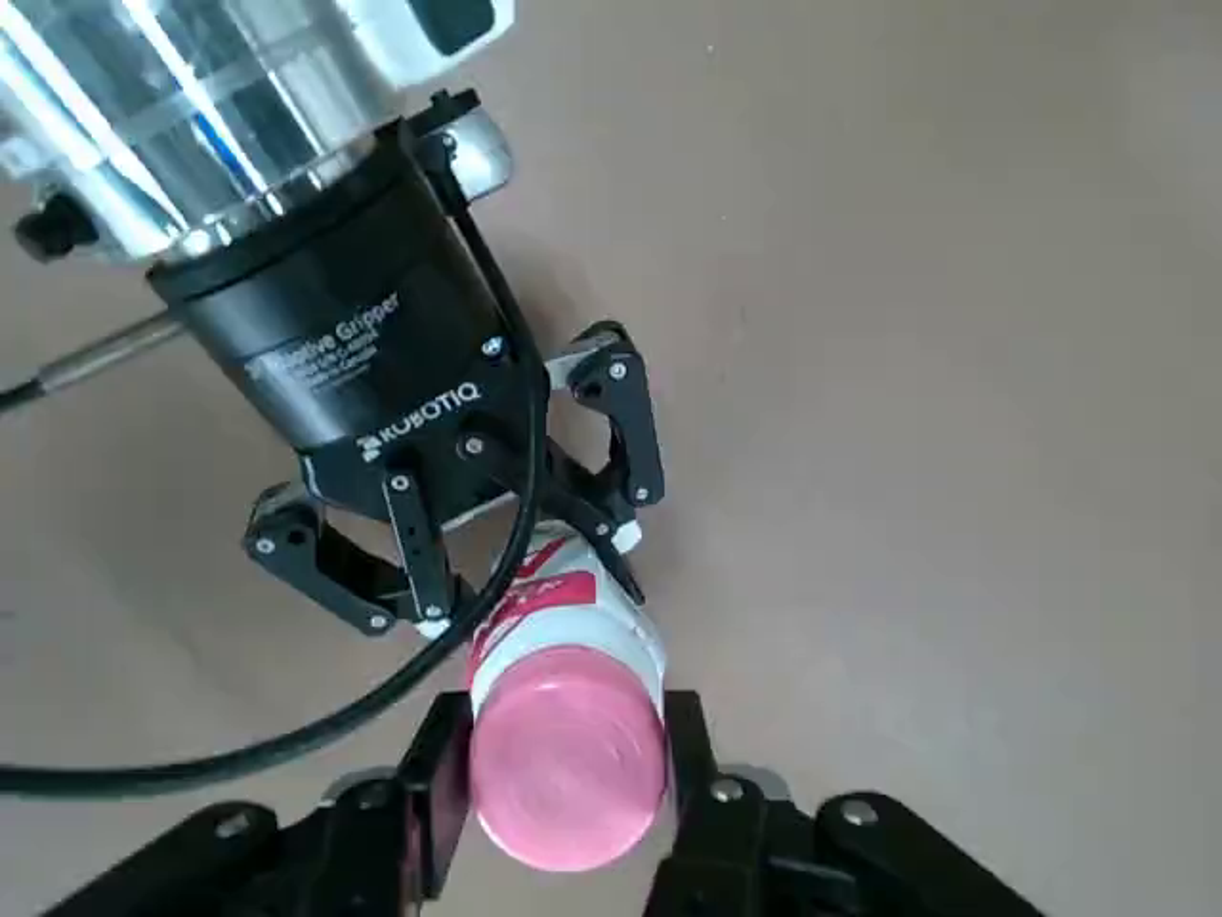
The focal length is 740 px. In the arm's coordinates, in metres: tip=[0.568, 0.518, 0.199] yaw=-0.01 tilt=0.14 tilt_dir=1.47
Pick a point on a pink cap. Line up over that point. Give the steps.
Pink cap: at (562, 755)
Going straight down, the gripper lands at: (573, 720)
Error right in the image ≈ -0.001 m
Error up in the image ≈ 0.002 m
Image right, in the arm's axes = (cos(yaw), sin(yaw)) = (cos(-0.01), sin(-0.01)) = (1.000, -0.010)
Image up, in the arm's axes = (-sin(yaw), cos(yaw)) = (0.010, 1.000)
Move = error right × image right + error up × image up = -0.001 × (1.000, -0.010) + 0.002 × (0.010, 1.000) = (-0.001, 0.002) m
Target = tip + move = (0.568, 0.518) + (-0.001, 0.002) = (0.567, 0.520) m
Distance to move = √((-0.001)² + 0.002²) = 0.002 m
Lined up already (within 0.02 m)? 0.002 < 0.02, so yes
